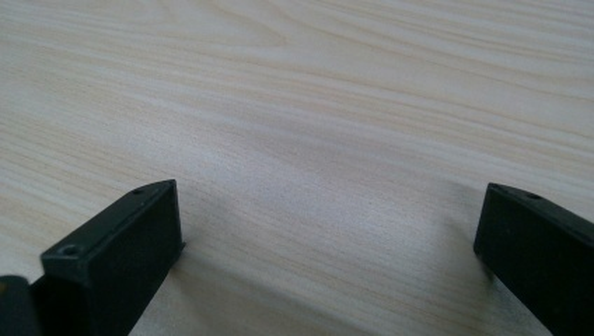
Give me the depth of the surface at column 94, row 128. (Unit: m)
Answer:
About 0.120 meters.
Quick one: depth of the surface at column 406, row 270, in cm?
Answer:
Its depth is about 9.7 centimeters.
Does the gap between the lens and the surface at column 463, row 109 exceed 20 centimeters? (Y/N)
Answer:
N.
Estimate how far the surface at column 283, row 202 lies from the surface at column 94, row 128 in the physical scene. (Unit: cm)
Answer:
Roughly 8.1 centimeters in a straight line.
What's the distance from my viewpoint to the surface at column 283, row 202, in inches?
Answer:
Its depth is about 4.2 inches.
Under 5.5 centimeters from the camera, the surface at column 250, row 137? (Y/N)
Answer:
N.
